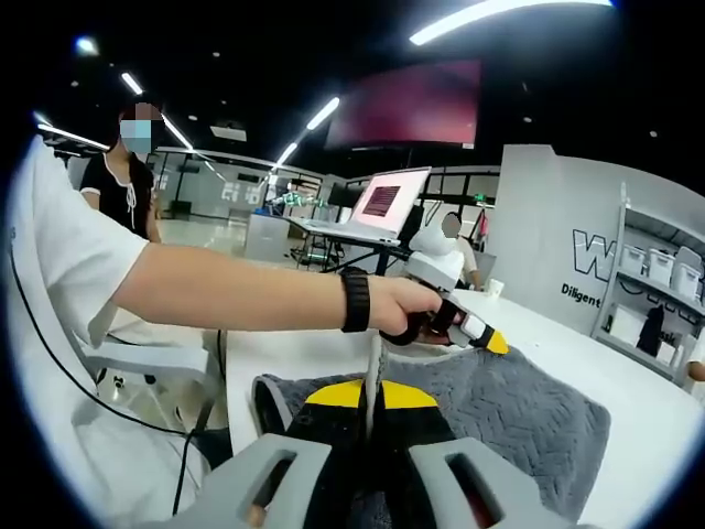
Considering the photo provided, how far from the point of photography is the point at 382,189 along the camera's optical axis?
30.46 inches

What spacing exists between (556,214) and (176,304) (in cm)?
299.7

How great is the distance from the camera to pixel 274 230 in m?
3.296

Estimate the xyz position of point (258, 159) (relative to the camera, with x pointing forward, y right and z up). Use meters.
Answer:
(5.159, -2.837, 3.088)

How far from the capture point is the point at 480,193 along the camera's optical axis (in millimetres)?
3417

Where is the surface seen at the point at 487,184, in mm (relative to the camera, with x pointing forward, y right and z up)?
(3305, 2047, 1522)

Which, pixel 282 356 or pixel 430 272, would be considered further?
pixel 430 272

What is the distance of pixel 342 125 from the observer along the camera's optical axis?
2.509ft

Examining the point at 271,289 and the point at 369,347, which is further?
the point at 369,347

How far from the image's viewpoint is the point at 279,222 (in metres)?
3.292

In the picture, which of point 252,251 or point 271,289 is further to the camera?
point 252,251

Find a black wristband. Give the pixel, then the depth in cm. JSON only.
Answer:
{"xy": [355, 300], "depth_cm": 22.2}

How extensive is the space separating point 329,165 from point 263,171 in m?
1.758

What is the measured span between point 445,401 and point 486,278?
2.365 metres

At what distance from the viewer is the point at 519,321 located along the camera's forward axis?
631mm

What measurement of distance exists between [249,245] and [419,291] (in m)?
3.522

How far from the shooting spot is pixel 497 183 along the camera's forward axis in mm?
3155

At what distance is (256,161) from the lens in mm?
5124
